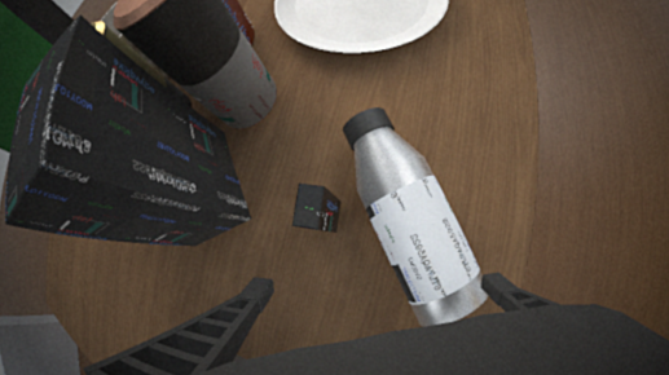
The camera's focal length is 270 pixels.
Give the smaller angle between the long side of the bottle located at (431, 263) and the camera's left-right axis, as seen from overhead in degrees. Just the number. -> 67
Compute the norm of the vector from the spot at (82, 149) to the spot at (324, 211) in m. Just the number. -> 0.11
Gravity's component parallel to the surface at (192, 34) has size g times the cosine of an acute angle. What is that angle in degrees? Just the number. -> 0
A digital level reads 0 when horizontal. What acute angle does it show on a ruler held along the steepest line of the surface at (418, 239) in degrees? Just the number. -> 12
